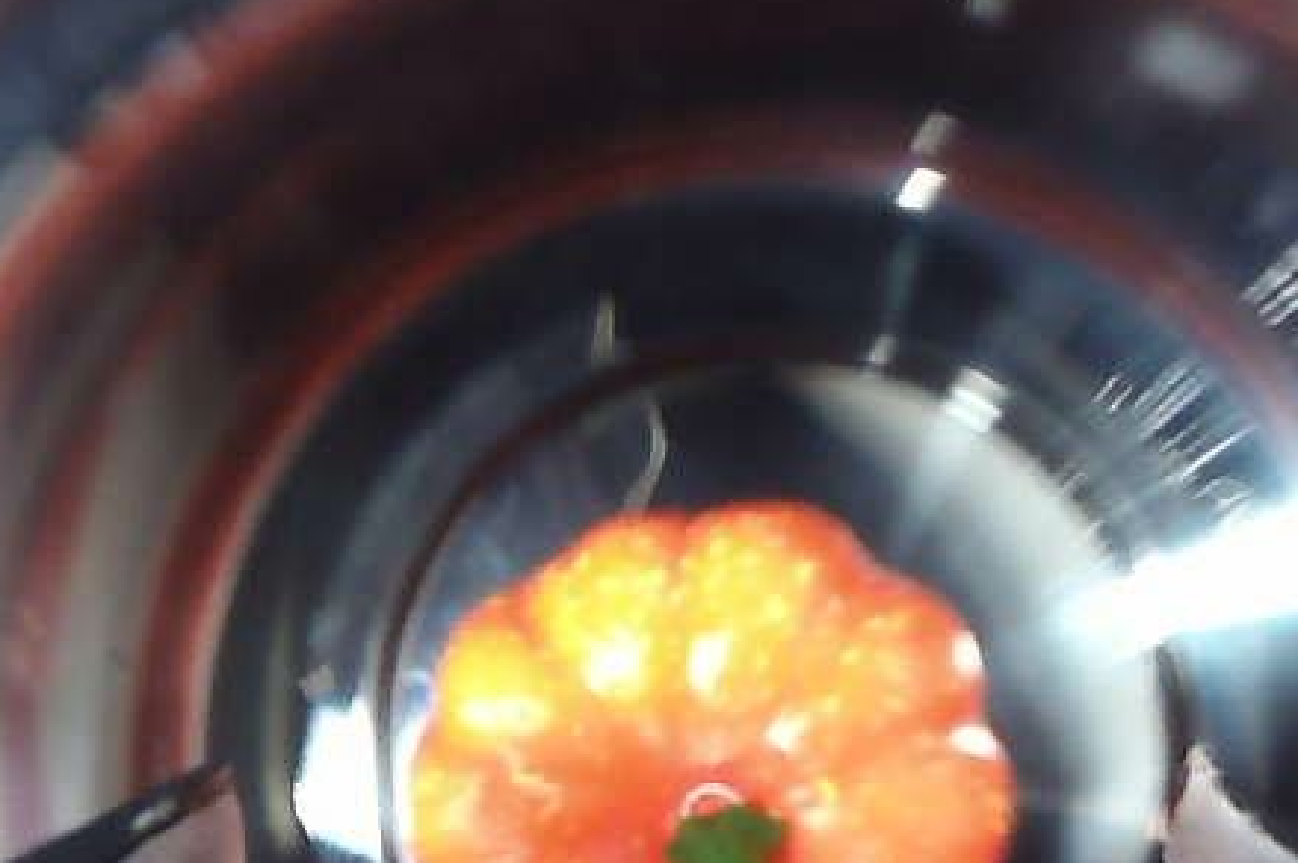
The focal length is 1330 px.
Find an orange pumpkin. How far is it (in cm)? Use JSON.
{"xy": [708, 701], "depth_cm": 15.6}
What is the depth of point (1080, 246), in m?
0.203
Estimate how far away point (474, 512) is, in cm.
22.8
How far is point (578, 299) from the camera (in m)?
0.220
